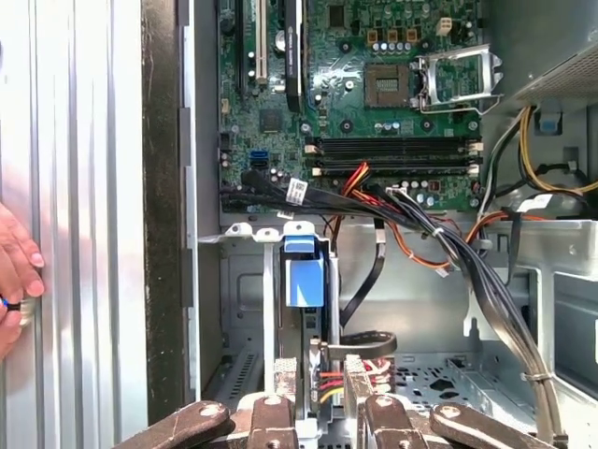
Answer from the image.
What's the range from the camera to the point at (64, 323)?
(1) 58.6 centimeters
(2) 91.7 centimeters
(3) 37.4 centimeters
(3) 37.4 centimeters
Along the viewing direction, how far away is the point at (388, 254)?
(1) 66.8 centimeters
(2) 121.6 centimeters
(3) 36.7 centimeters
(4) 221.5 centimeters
(3) 36.7 centimeters
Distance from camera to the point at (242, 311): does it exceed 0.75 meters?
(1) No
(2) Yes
(1) No
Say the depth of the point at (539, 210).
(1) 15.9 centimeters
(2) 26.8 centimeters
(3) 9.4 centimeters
(2) 26.8 centimeters
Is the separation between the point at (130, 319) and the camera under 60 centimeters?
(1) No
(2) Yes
(2) Yes
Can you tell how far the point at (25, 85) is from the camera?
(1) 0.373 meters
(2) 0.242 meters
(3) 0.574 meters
(1) 0.373 meters
